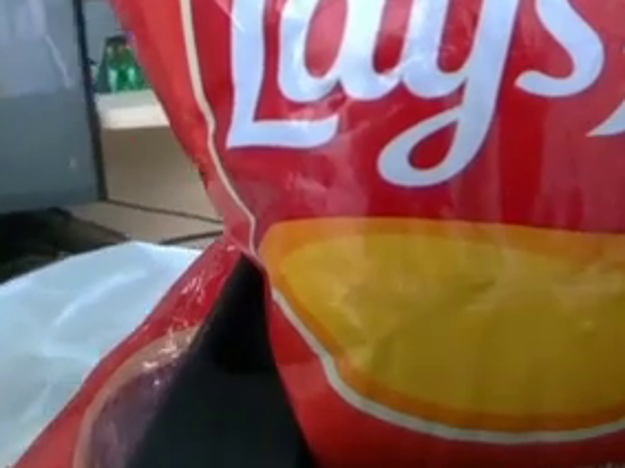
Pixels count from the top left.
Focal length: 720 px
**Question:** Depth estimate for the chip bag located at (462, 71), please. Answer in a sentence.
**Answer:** The chip bag located at (462, 71) lies at roughly 2.4 in from the camera.

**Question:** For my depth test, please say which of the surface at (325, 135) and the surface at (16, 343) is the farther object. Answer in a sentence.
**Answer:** Of the surface at (325, 135) and the surface at (16, 343), the more remote from the camera is the surface at (16, 343).

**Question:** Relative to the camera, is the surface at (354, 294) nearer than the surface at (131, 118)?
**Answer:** Yes

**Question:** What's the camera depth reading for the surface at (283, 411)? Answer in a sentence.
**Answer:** From the lens, the surface at (283, 411) is about 3.2 in away.

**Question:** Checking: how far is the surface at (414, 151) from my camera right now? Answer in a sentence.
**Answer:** The surface at (414, 151) has a depth from the camera of 2.5 in.

